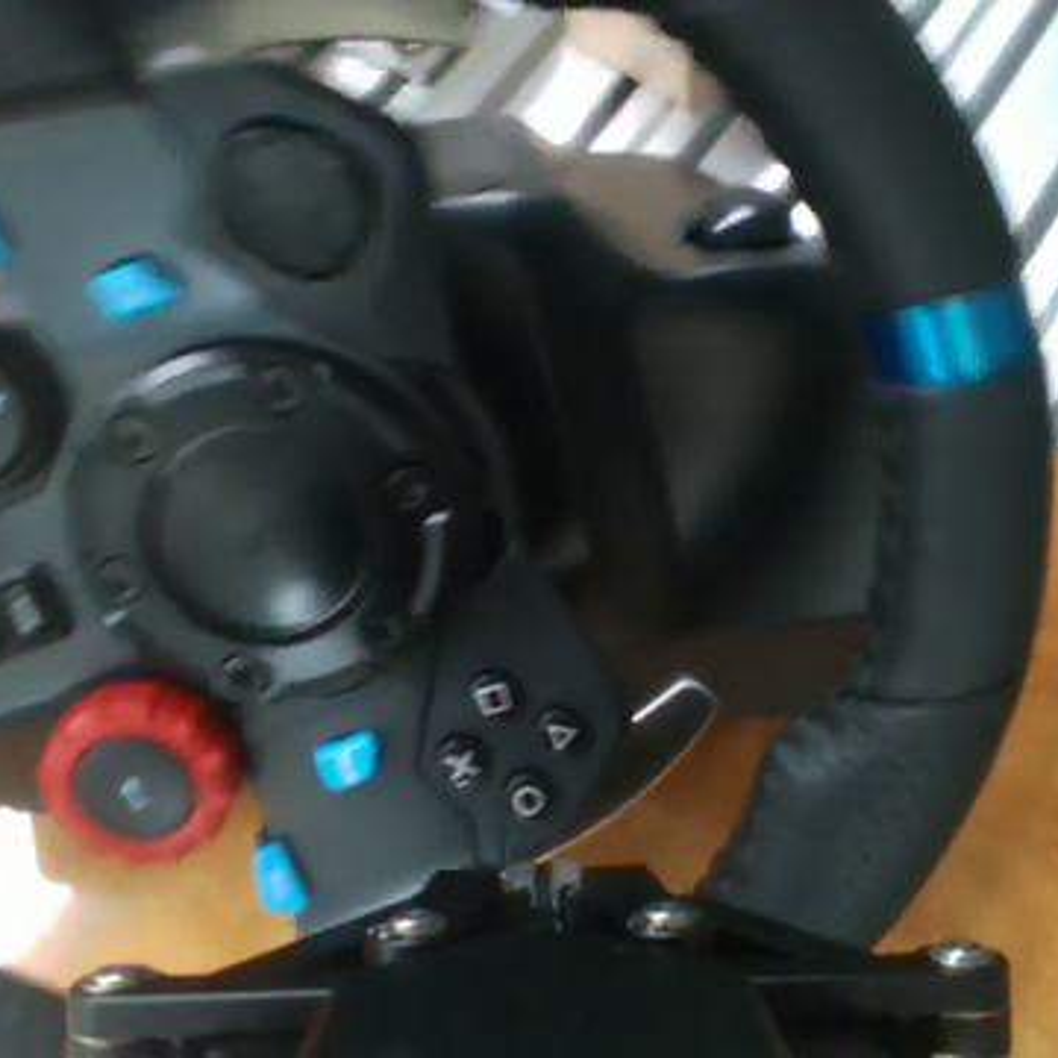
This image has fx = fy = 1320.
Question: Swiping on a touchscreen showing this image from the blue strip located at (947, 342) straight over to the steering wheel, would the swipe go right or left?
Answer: Left.

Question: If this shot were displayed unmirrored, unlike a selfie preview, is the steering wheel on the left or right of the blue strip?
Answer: Left.

